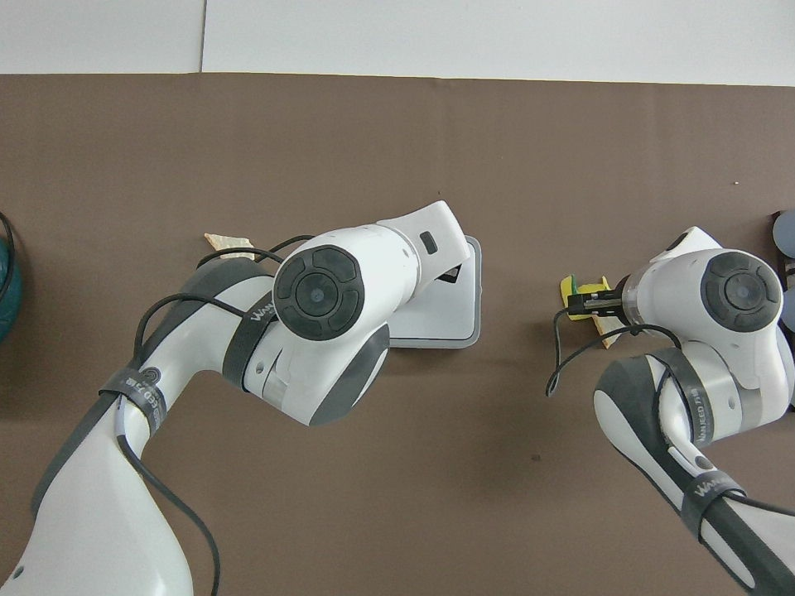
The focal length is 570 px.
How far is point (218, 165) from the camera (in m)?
0.90
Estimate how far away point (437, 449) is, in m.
0.85
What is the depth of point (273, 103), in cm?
92.5
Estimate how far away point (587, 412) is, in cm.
85.8
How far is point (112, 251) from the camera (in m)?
0.89
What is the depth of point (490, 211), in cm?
89.8
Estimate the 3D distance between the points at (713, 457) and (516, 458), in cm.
29.6
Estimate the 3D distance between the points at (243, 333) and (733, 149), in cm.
83.2
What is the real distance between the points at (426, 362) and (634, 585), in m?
0.44
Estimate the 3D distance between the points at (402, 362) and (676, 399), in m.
0.44
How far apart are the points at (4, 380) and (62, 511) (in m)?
0.64
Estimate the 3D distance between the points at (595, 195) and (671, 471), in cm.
52.5
